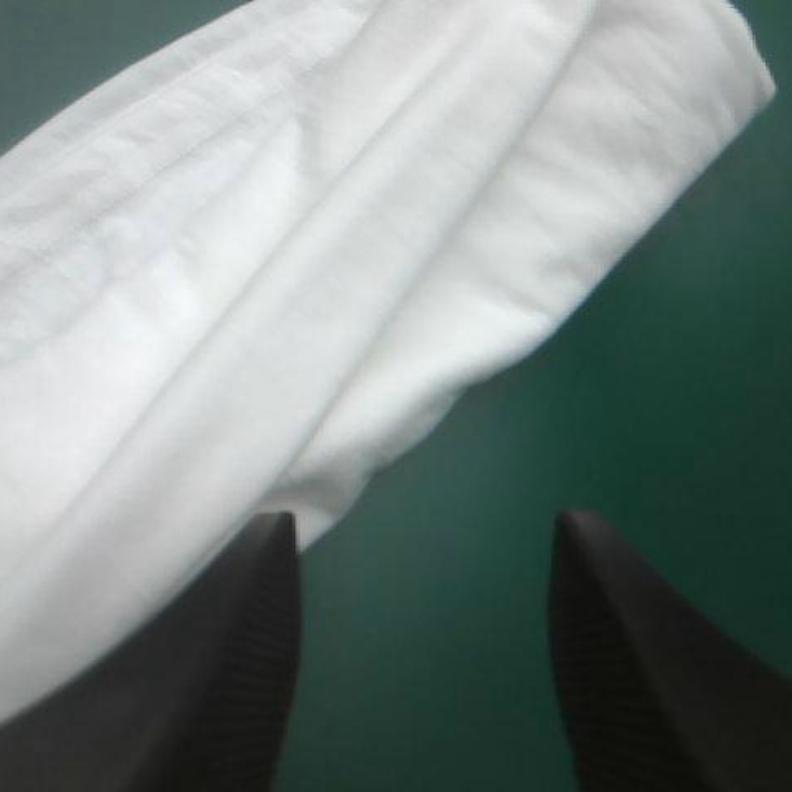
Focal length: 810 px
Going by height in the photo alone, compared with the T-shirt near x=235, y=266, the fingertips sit lower.
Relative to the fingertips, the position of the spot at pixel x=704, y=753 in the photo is lower.
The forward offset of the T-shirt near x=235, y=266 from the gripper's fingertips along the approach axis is 14 cm.
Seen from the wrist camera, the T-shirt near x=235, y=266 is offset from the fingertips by 6 cm to the left.
